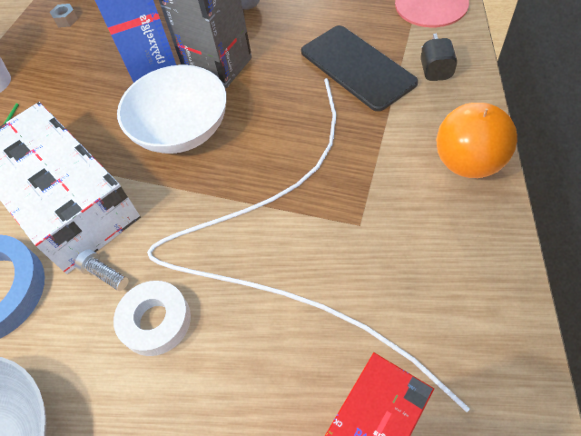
**Question:** Please report the distance between the lens and the nut at (64, 15). (in inches)
**Answer:** 29.5

**Question:** I'd like the distance from the camera to the phone at (359, 68). (in inches)
**Answer:** 25.6

**Question:** Identify whichever of the spot at (127, 319) and the spot at (552, 67) lies farther from the camera.
**Answer:** spot at (552, 67)

**Question:** What's the camera depth reading for the spot at (466, 4)? (in inches)
**Answer:** 27.7

**Question:** Say which is more distant from the camera: the spot at (238, 4) or the spot at (14, 393).
**Answer:** spot at (238, 4)

